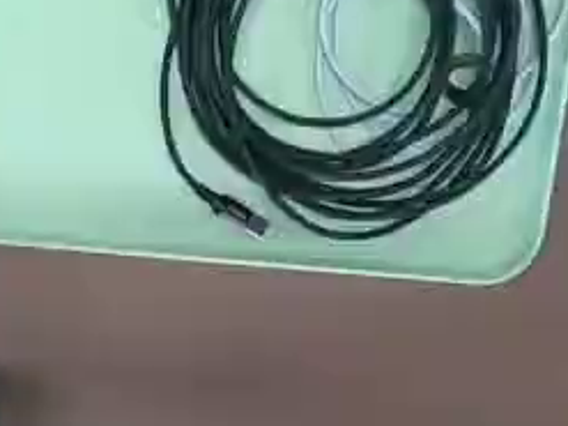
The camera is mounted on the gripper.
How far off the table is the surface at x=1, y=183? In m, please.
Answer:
~0.000 meters
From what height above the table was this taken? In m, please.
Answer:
~0.533 meters
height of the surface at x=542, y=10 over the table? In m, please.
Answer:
~0.015 meters
